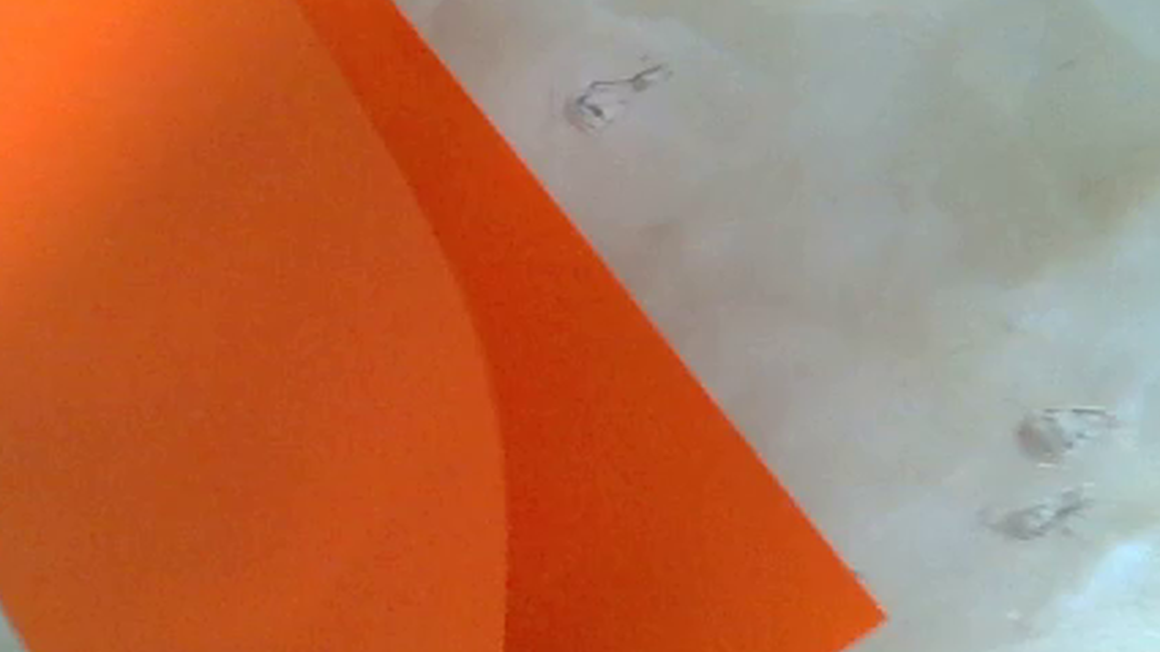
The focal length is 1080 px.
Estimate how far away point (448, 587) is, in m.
0.142
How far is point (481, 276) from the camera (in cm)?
14.6
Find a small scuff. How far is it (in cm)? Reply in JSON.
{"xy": [604, 99], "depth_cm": 14.5}
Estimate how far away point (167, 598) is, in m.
0.150
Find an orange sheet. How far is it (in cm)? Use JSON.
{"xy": [331, 481], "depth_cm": 14.7}
